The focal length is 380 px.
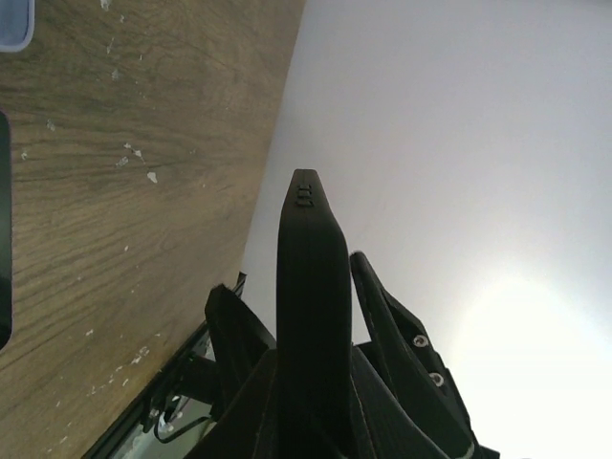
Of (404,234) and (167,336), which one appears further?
(404,234)

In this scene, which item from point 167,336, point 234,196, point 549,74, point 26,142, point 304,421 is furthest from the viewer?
point 549,74

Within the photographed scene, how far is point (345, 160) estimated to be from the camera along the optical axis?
0.776 m

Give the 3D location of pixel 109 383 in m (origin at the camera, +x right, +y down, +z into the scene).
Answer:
(-0.210, 0.158, 0.389)

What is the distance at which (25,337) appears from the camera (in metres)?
0.251

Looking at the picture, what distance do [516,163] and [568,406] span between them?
1.838ft

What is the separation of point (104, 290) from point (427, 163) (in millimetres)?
626

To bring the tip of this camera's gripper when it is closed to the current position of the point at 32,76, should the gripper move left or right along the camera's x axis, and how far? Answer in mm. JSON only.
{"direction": "left", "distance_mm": 149}

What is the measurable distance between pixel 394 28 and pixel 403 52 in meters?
0.046

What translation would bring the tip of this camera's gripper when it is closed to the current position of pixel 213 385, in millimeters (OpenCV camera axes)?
(-146, 197, 469)

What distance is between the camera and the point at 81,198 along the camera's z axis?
0.264m

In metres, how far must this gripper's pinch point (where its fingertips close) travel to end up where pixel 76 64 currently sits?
0.235

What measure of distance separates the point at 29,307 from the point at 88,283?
0.184ft

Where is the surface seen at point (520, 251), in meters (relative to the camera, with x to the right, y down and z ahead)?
(0.432, 0.039, 0.763)

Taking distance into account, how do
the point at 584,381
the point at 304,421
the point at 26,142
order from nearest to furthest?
the point at 304,421
the point at 26,142
the point at 584,381

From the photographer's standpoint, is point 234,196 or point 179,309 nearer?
point 179,309

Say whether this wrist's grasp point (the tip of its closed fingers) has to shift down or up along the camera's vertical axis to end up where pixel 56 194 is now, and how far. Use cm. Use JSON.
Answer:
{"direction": "up", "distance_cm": 5.9}

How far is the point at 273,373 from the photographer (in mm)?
80

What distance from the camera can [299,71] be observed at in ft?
2.441

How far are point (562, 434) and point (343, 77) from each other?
926 millimetres

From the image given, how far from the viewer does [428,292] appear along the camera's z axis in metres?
0.817

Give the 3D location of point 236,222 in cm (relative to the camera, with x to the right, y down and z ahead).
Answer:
(-13.1, -1.9, 67.0)

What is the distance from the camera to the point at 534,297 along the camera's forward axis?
30.66 inches

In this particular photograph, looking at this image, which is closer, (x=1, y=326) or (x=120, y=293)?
(x=1, y=326)

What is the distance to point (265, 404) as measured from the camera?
0.071 metres

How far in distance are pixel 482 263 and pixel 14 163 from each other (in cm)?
78.7

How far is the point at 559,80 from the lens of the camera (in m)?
0.679
